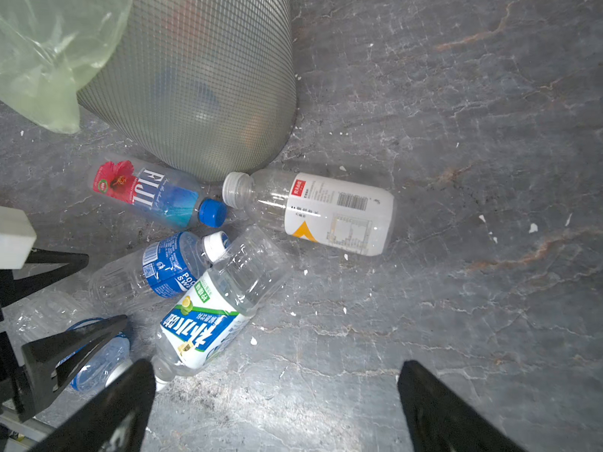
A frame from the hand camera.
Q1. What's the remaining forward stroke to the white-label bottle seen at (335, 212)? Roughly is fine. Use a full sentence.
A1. The forward distance from the fingertips along the tool axis to the white-label bottle seen at (335, 212) is 0.16 metres.

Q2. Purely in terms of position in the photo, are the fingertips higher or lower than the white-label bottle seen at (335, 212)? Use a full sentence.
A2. The fingertips are lower in the photo.

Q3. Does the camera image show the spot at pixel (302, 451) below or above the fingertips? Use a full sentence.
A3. The spot at pixel (302, 451) appears below the fingertips in the camera image.

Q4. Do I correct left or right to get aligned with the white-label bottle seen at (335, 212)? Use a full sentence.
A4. In this image, the white-label bottle seen at (335, 212) sits on the gripper's right.

